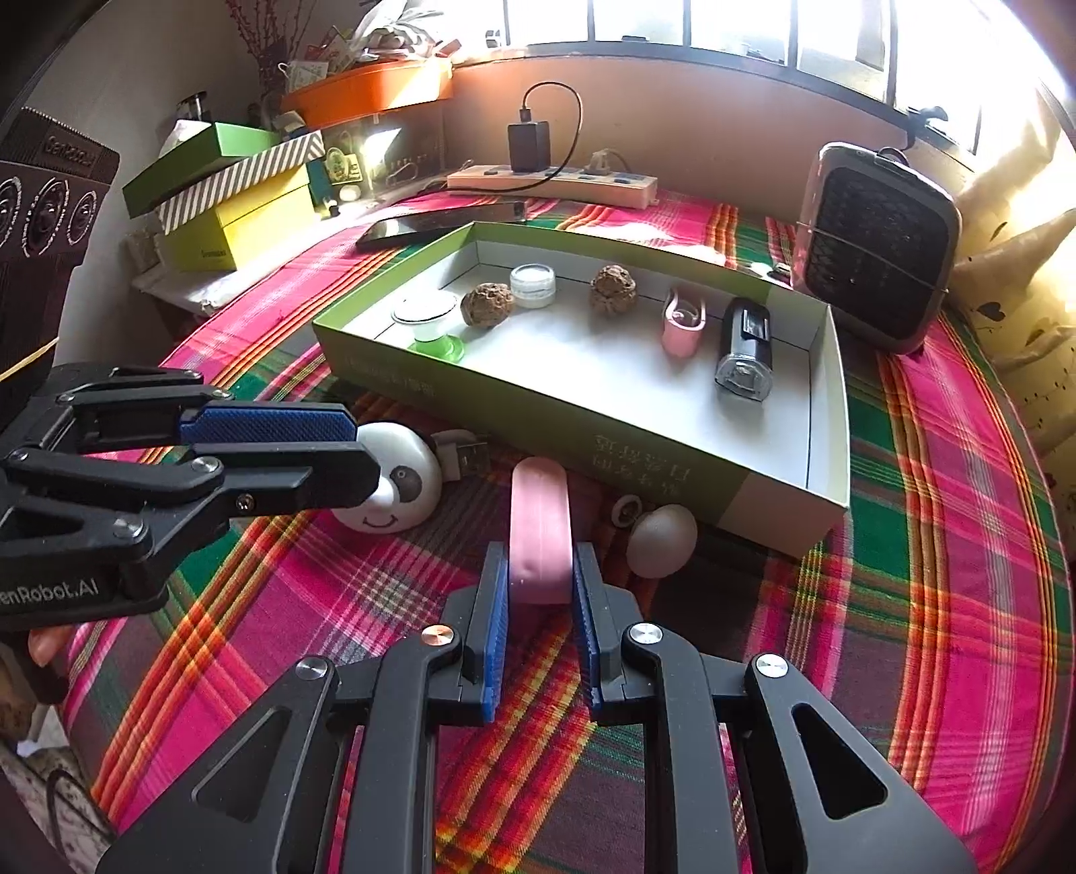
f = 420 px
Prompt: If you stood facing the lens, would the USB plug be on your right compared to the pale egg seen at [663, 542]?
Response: yes

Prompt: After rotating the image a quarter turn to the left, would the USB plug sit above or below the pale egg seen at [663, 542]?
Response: below

